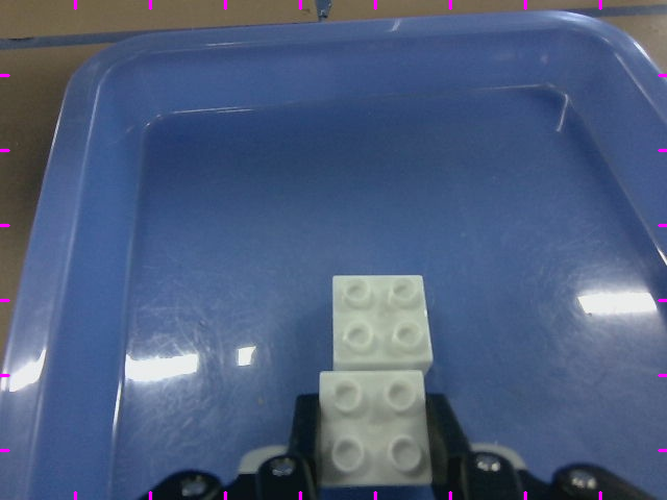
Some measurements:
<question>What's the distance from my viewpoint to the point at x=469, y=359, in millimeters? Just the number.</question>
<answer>177</answer>
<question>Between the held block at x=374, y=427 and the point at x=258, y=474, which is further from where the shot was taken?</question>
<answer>held block at x=374, y=427</answer>
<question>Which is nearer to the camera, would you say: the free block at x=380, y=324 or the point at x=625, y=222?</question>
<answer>free block at x=380, y=324</answer>
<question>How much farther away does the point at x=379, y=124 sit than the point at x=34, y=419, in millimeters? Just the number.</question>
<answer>106</answer>
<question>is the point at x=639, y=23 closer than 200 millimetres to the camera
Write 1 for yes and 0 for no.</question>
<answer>0</answer>
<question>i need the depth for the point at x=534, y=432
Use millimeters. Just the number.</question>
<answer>163</answer>
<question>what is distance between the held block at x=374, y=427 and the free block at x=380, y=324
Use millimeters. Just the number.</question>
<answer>34</answer>
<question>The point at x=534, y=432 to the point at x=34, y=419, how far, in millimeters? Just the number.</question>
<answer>155</answer>
